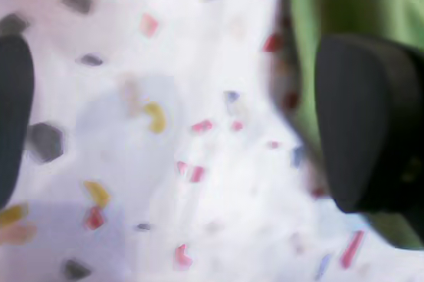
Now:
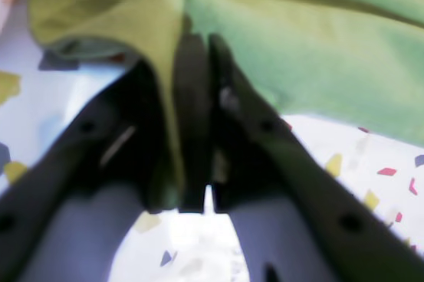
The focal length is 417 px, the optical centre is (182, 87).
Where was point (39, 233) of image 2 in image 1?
on the gripper
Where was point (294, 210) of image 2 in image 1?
on the gripper
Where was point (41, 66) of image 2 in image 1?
out of view
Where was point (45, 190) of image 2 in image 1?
on the gripper
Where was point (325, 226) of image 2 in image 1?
on the gripper
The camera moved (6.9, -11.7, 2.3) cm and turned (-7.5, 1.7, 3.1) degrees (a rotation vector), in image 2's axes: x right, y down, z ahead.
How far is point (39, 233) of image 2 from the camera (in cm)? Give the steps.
Same point in image 1: it moves with the camera, so can't triangulate
Depth by eye ≈ 6.3 cm
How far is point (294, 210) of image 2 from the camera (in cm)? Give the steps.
Same point in image 1: it moves with the camera, so can't triangulate
Depth by eye ≈ 6.8 cm
